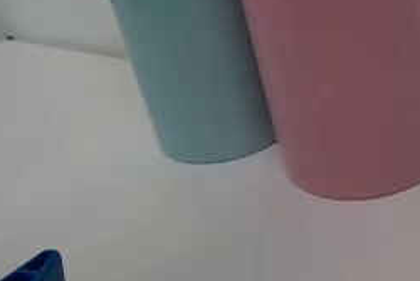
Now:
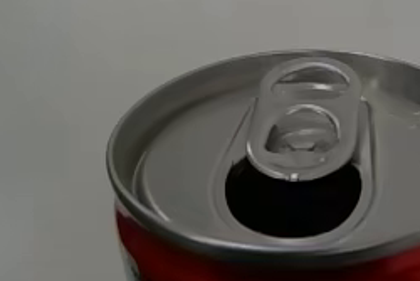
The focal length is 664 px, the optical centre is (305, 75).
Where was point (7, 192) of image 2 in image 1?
out of view
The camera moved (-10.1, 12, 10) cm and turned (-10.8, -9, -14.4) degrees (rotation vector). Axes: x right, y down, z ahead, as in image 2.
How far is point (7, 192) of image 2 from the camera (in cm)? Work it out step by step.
In image 1: out of view, so can't triangulate
Estimated depth ≈ 23.9 cm
